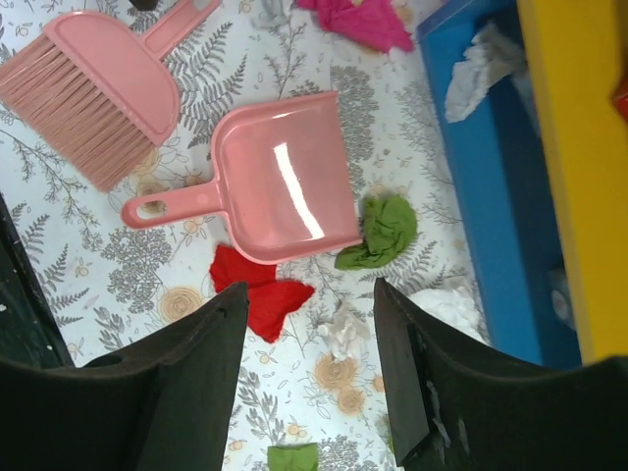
Pick whichever of the pink dustpan seen at <280, 186> and the pink brush seen at <90, 83> is closer to the fingertips. Tell me briefly.
Closest is the pink dustpan.
In this picture, the dustpan handle seen at <186, 203> is left of the gripper or right? Tell me briefly.
Going by the photo, left.
Range to the dustpan handle seen at <186, 203>? No need to be exact. Tell me briefly.
About 13 in from the camera.
